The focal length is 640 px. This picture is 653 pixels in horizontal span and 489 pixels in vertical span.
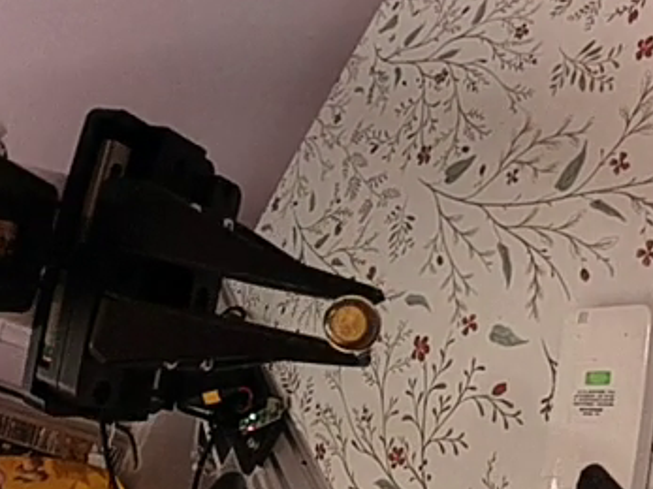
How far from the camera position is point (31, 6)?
24.07 inches

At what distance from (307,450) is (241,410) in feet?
0.305

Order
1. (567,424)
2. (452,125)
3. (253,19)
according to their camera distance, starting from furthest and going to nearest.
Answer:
(253,19) → (452,125) → (567,424)

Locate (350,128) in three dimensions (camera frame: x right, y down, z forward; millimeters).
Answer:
(24, -115, 634)

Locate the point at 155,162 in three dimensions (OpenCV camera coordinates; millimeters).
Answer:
(-60, -28, 219)

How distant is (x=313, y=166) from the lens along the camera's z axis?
674 mm

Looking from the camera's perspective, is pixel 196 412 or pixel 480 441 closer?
pixel 480 441

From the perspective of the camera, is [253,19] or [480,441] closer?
[480,441]

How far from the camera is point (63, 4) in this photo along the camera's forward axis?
62.3 cm

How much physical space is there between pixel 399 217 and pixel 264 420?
0.214 meters

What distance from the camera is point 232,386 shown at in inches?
22.98

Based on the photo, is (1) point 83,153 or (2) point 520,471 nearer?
(1) point 83,153

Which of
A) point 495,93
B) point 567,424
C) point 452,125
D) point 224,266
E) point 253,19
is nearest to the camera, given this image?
point 224,266

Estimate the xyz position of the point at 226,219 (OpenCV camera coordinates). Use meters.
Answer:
(-0.038, -0.009, 0.244)

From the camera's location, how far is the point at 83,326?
7.27 inches

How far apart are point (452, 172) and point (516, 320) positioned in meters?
0.143

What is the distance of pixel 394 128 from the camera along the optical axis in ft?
1.852

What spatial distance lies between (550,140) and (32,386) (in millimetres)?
336

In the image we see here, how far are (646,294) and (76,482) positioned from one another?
76.2 centimetres

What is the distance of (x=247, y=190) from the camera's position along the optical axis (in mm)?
775

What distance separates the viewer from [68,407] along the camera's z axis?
0.185 meters

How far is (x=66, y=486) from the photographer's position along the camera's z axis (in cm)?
78.0

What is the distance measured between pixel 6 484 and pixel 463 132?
0.723 m
